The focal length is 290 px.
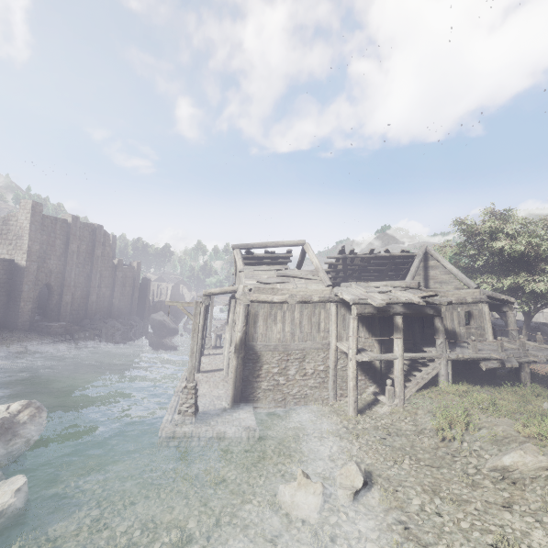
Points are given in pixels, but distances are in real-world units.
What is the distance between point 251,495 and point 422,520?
176 inches

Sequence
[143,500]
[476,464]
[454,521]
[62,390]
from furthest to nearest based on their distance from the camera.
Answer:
[62,390]
[476,464]
[143,500]
[454,521]

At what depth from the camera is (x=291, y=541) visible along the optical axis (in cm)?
690

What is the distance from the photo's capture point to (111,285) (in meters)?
41.9

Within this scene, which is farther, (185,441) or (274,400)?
(274,400)

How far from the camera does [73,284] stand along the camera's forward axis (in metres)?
34.8

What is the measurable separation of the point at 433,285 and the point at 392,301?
367 inches

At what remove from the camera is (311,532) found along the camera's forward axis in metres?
7.08

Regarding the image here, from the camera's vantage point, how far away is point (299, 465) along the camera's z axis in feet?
32.6

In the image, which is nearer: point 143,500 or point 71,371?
point 143,500

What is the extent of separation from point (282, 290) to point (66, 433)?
1146cm

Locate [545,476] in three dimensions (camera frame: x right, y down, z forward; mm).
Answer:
(7054, 5287, 7790)

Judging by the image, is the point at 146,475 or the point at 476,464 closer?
the point at 476,464

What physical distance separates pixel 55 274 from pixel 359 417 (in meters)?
34.4

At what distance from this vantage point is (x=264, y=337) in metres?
15.2

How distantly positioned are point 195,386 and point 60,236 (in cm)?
2974

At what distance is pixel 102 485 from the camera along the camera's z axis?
9093 mm

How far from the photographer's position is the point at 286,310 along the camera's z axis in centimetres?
1558

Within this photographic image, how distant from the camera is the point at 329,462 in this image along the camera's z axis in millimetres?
10104

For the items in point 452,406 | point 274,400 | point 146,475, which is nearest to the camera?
point 146,475

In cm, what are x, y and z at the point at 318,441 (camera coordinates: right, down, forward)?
(172, 661, 1159)

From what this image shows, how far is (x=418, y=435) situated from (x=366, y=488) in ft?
13.5

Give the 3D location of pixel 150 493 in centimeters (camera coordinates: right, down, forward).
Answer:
(-371, 663, 883)
